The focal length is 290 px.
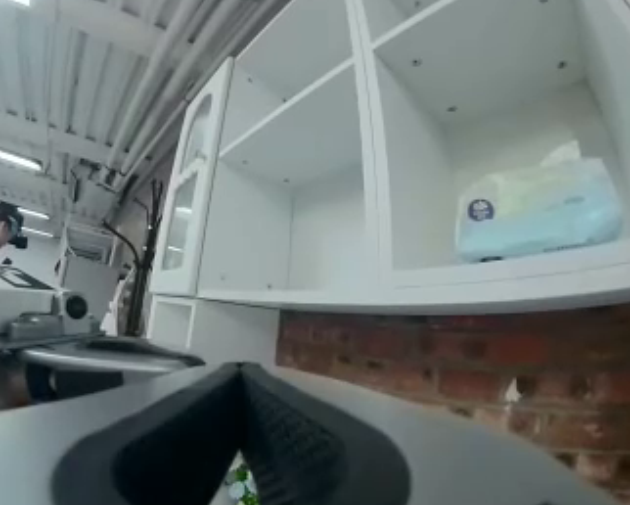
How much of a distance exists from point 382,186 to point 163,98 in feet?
6.125

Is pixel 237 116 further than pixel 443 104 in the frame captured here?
Yes

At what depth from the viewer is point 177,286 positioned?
0.595 m

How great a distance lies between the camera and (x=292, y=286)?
2.378ft

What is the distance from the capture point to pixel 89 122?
2.250 meters

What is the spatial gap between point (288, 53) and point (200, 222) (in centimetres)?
49.5

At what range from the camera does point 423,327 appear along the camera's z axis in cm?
55.8

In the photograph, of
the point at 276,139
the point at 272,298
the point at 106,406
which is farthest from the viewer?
the point at 276,139

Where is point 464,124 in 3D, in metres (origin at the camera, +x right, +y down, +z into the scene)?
(0.272, -0.215, 0.488)

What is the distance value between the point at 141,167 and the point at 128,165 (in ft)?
0.941

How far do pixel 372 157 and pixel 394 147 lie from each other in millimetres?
30

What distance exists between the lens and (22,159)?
2.133m

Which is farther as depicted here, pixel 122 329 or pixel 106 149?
pixel 106 149

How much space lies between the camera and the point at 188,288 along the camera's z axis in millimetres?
552

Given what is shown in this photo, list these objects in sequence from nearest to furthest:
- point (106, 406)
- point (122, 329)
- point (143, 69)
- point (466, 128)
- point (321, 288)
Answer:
1. point (106, 406)
2. point (466, 128)
3. point (321, 288)
4. point (122, 329)
5. point (143, 69)

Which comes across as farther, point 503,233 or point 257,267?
point 257,267

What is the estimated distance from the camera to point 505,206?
0.230 metres

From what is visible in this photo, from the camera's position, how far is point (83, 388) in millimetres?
112

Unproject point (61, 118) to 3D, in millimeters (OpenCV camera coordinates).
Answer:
(-2559, -1370, 2116)

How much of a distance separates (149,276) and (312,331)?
2.367 ft

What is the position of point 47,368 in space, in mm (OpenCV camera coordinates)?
(-137, 69, 114)

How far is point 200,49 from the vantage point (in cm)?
121.3

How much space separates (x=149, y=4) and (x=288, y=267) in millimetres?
1813
